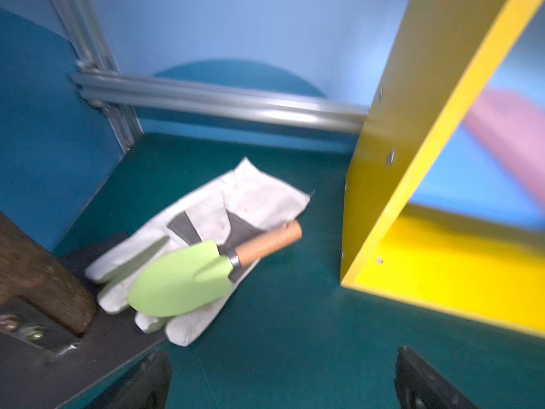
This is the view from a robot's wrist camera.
**What's the remaining forward stroke to the dark base plate at [30, 353]?**
2.6 in

**Is the white glove at [230, 201] less than 5 in from the gripper's fingertips?**
no

**What's the approach distance from the fingertips to the green trowel at [178, 280]?**
4.9 in

**End effector frame, image vertical: up or down toward the dark base plate at [30, 353]?**
down

**can u tell if the green trowel at [178, 280] is left or right of gripper**
left

